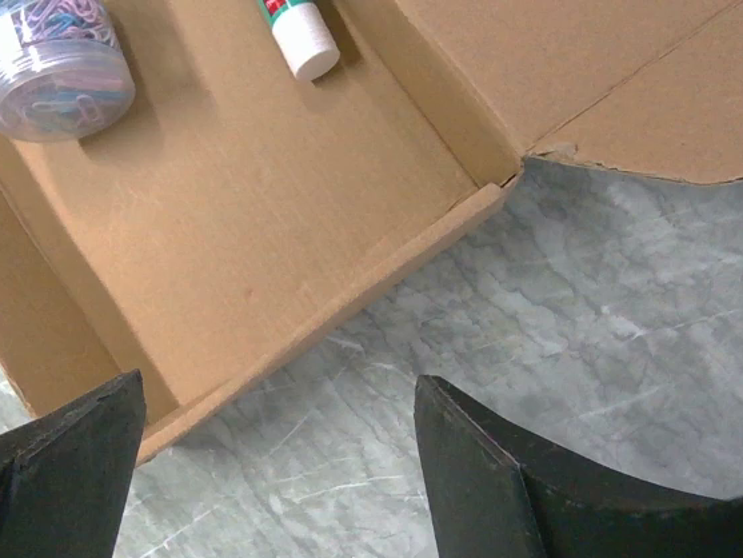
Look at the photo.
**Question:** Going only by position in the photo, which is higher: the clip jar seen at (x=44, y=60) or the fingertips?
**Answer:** In the photo, the clip jar seen at (x=44, y=60) appears higher than the fingertips.

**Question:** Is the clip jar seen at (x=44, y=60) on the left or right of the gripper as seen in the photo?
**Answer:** Left.

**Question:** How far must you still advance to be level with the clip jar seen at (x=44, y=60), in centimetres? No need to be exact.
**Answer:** About 13 cm, forward only.

